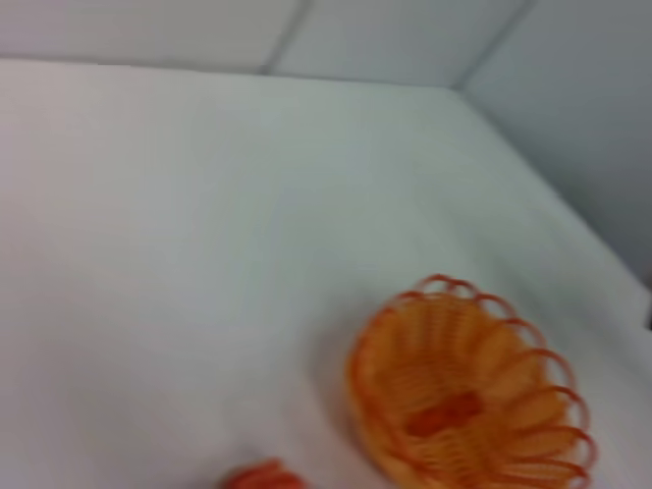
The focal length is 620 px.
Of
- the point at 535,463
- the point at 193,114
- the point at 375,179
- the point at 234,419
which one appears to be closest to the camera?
the point at 234,419

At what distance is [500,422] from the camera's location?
1.186 ft

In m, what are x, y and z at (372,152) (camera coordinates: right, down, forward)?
(0.047, -0.085, 0.552)

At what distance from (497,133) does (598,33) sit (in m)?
0.160

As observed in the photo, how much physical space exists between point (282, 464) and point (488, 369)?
6.28 inches

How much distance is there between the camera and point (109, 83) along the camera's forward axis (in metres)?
0.390

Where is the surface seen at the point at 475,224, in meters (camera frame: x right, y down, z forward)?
(0.145, -0.021, 0.579)

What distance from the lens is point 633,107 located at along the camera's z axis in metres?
0.723

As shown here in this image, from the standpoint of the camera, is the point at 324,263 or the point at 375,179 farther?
the point at 375,179

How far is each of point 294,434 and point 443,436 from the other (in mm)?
90

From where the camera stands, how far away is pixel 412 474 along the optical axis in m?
0.280

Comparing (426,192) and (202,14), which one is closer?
(202,14)

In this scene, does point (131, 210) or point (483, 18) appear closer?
point (131, 210)

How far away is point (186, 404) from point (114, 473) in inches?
1.76

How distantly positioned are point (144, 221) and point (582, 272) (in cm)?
49.8

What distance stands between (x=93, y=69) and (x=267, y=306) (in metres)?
0.188

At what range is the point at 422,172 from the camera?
58.6 centimetres

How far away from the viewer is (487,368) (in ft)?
1.257

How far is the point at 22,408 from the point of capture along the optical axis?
0.230 meters

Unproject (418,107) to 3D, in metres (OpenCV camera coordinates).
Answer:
(0.111, -0.157, 0.698)

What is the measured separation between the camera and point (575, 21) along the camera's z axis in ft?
2.413

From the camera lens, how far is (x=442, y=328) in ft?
1.235

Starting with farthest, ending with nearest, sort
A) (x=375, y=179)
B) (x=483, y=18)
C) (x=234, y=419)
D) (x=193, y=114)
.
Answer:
(x=483, y=18), (x=375, y=179), (x=193, y=114), (x=234, y=419)
